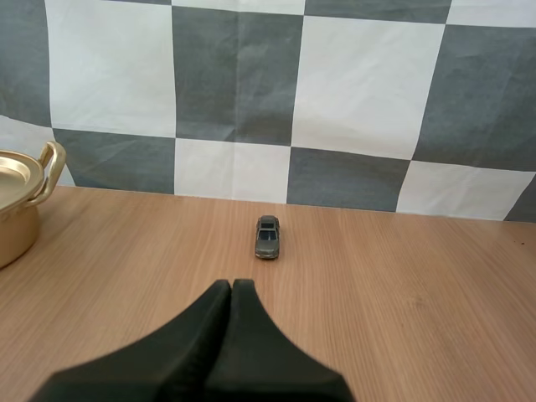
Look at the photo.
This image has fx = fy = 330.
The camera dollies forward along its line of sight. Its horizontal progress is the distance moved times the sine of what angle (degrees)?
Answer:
60 degrees
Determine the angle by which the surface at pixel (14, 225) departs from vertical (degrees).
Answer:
9 degrees
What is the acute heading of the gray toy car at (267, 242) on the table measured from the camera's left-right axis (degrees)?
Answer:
90 degrees
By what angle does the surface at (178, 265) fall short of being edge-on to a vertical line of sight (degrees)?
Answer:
90 degrees
